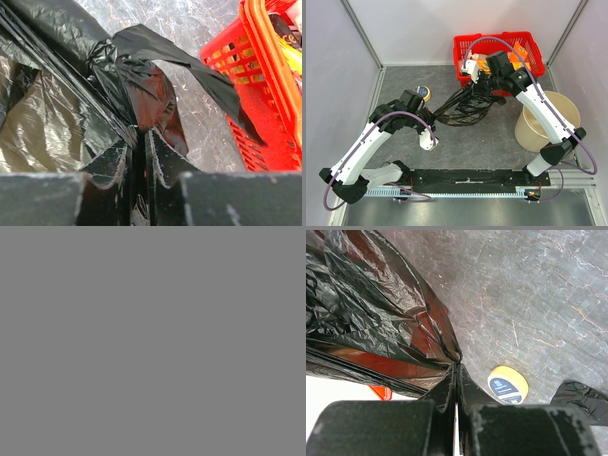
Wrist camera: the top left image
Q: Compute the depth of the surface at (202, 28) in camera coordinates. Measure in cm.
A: 45.6 cm
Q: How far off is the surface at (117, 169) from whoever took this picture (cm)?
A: 8.3 cm
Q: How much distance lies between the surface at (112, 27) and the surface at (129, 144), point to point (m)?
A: 0.356 m
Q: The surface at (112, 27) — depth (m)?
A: 0.430 m
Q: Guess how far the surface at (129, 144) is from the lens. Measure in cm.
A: 11.8 cm
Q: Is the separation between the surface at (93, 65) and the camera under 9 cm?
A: nope
